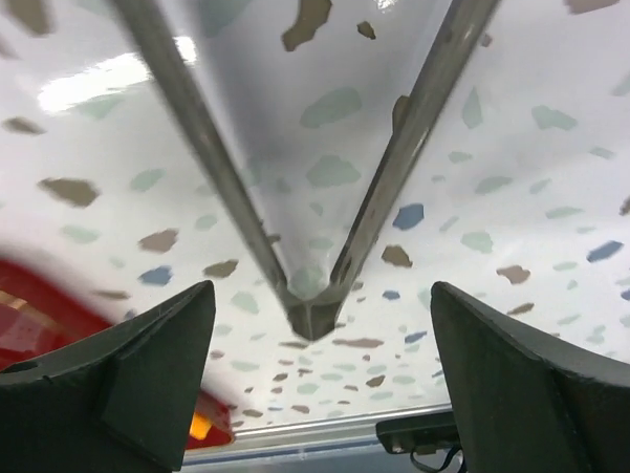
Operator: If I'm looking through this camera, how far away is the spot at pixel (170, 171)? Answer in a sentence.
Robot: The spot at pixel (170, 171) sits about 0.153m away.
Operator: If I'm looking through this camera, how far away is the spot at pixel (386, 472)? Answer in a sentence.
Robot: The spot at pixel (386, 472) sits about 0.461m away.
Operator: If I'm looking through this camera, how far away is the spot at pixel (502, 94)? Answer in a sentence.
Robot: The spot at pixel (502, 94) sits about 0.131m away.
Operator: If I'm looking through this camera, how far away is the spot at pixel (514, 183)? Answer in a sentence.
Robot: The spot at pixel (514, 183) sits about 0.158m away.
